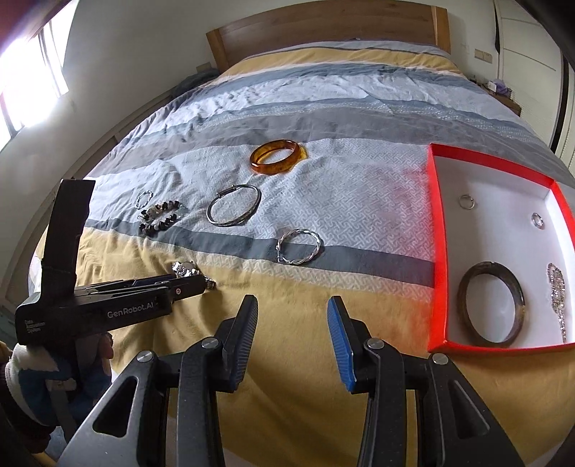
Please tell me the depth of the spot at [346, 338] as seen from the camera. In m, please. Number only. 0.081
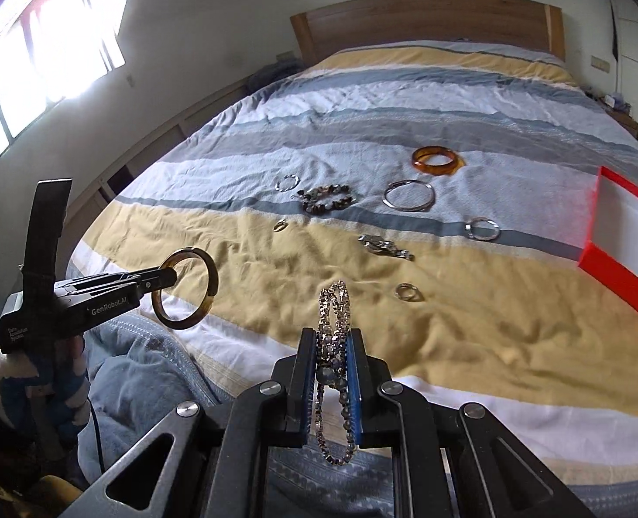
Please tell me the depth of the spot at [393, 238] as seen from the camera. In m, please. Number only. 0.296
